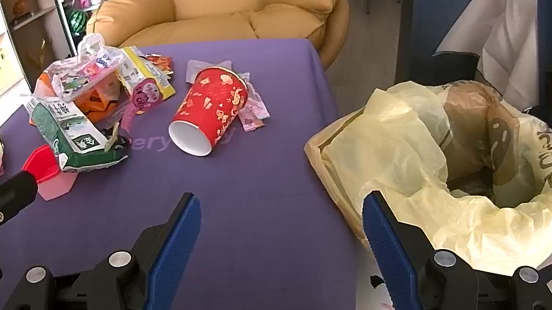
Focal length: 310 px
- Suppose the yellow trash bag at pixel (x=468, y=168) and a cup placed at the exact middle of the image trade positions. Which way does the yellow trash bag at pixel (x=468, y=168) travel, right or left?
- Left
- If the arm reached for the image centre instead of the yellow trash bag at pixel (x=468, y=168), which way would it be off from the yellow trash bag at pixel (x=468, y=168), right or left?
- Left
